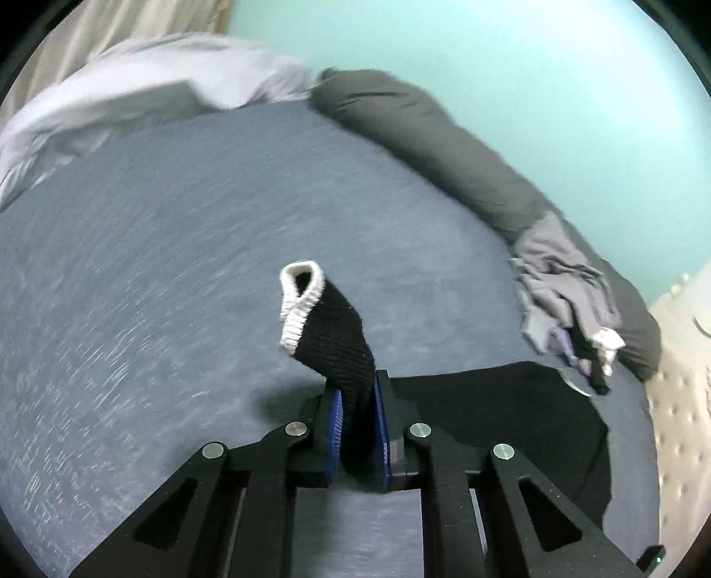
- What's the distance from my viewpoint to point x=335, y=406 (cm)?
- Around 9.0cm
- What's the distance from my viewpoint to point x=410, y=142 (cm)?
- Around 65.4cm
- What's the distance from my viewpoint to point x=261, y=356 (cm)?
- Around 24.2cm
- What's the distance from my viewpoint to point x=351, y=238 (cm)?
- Around 40.6cm
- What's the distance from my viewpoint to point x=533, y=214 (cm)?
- Around 67.2cm
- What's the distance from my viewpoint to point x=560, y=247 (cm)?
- Around 63.3cm
